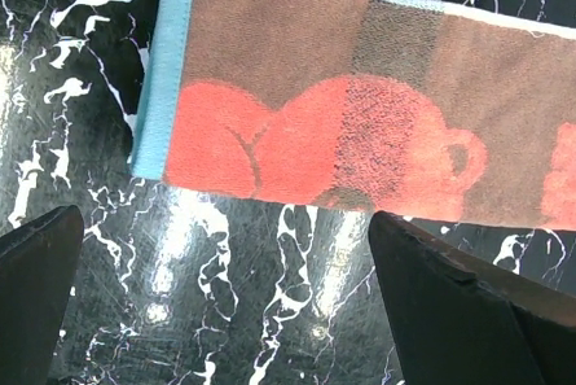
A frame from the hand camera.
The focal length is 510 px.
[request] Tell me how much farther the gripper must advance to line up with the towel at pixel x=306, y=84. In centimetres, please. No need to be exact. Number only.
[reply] 13
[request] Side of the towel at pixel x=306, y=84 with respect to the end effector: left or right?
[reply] right
